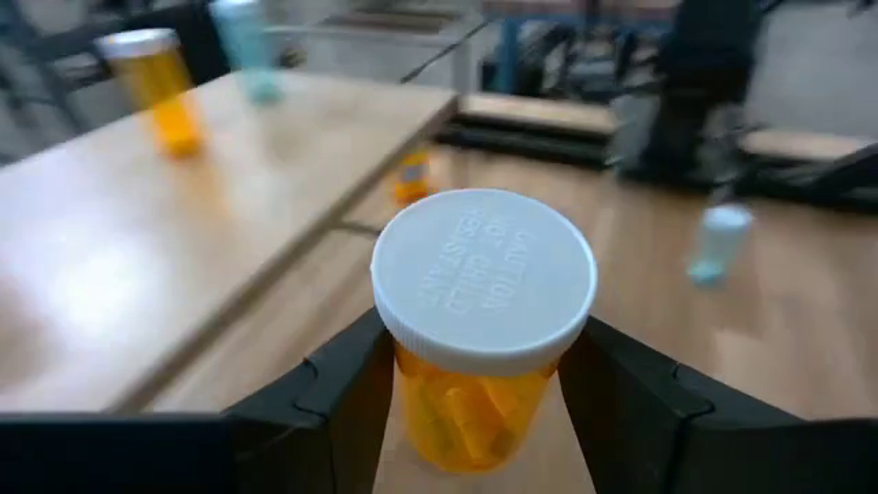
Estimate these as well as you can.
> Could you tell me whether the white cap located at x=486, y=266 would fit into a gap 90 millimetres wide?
Yes.
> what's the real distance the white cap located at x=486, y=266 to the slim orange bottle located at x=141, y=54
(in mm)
223 millimetres.
